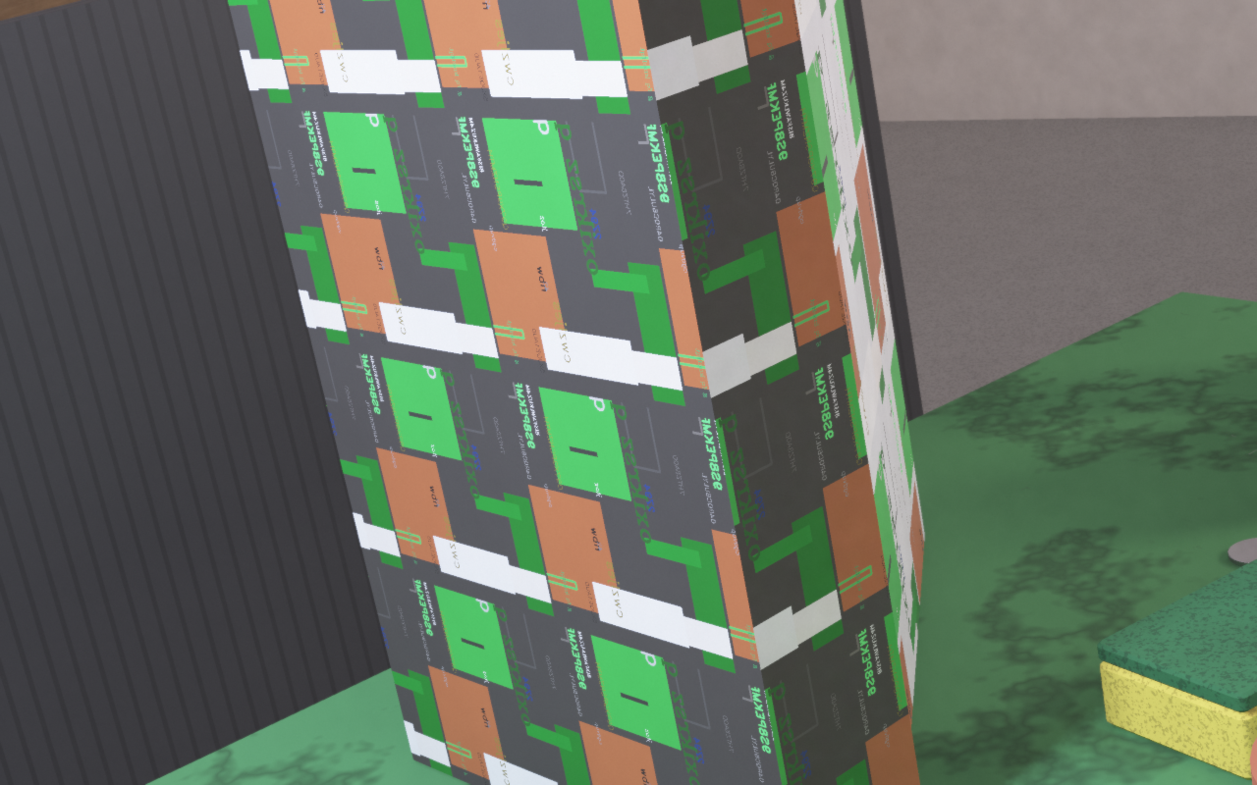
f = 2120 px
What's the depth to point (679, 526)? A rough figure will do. approx. 559 millimetres
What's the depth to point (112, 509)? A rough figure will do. approx. 943 millimetres
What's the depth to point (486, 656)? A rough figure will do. approx. 656 millimetres
